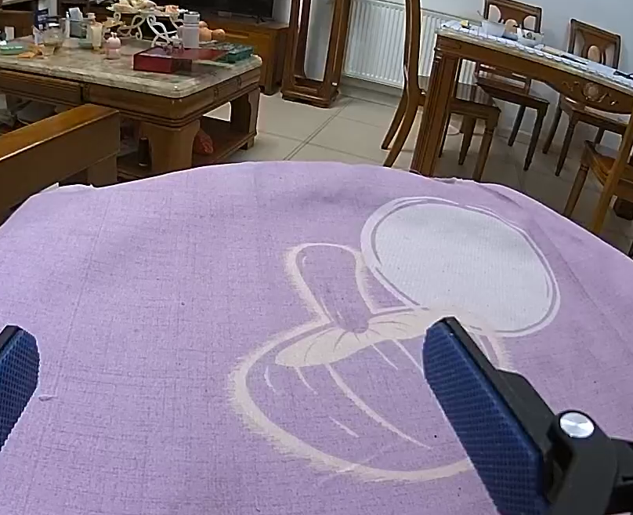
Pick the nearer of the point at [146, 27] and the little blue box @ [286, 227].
I can't tell, because I don't see any little blue box.
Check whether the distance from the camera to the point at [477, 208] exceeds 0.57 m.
nope
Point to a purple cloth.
[211, 298]
